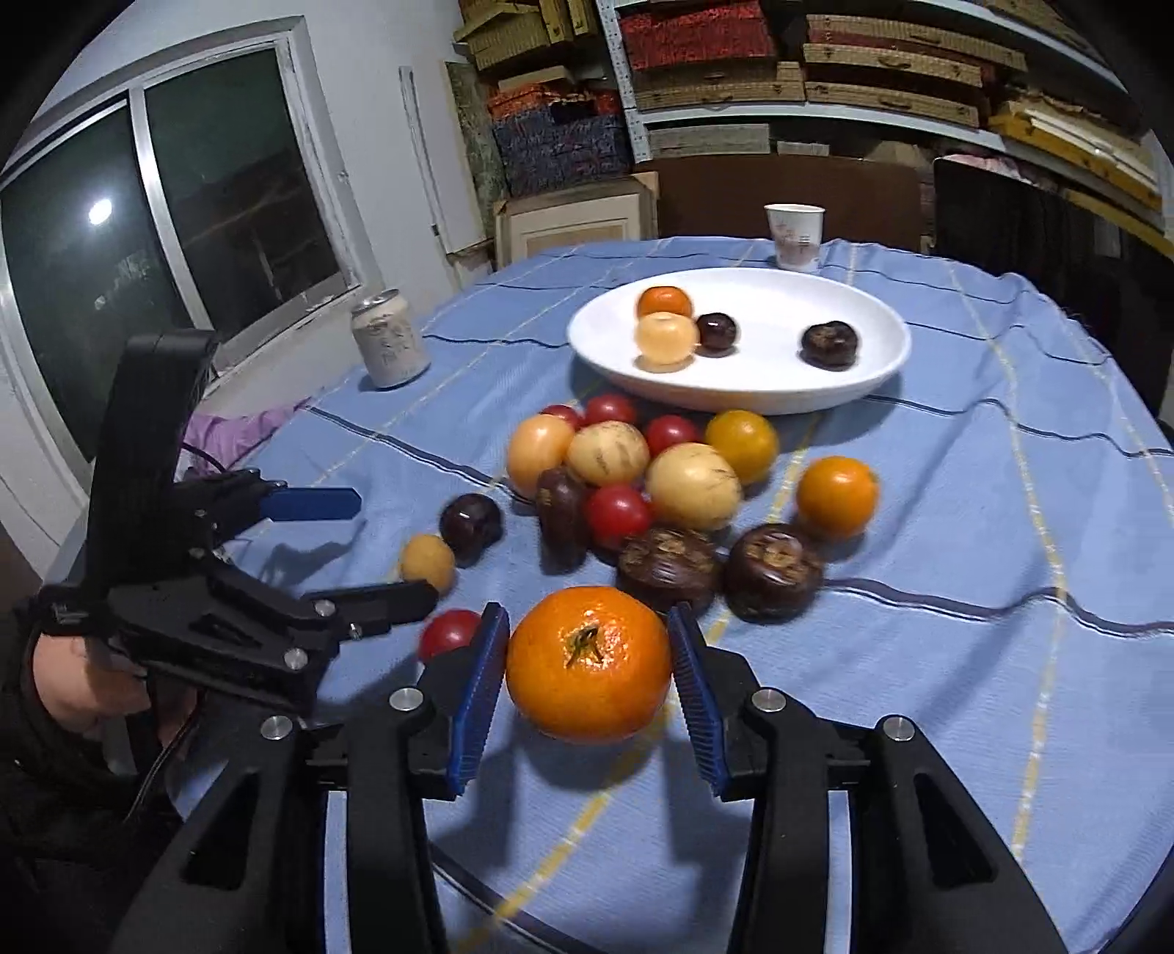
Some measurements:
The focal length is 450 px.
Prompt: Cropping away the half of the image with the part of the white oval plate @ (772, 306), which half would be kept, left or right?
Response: left

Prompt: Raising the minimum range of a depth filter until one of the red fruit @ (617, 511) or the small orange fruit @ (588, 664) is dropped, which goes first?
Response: the small orange fruit

